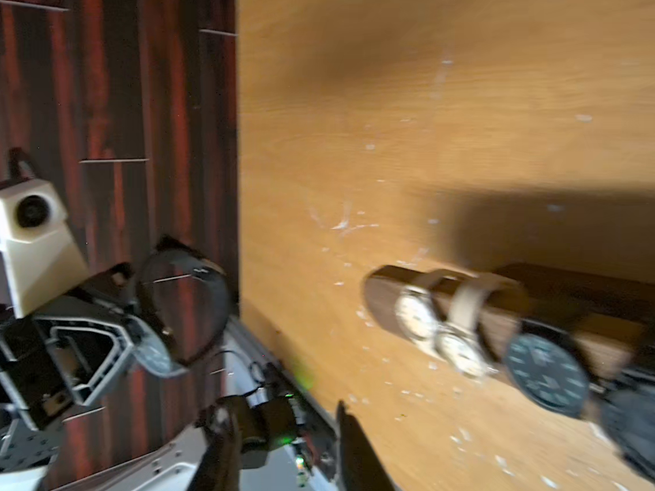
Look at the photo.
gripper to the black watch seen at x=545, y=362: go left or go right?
right

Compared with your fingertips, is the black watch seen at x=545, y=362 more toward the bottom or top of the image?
top

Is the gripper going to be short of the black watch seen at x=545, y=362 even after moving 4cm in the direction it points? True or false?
true

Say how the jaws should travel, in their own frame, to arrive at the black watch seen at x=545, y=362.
right 13.1cm, down 5.7cm and forward 7.9cm

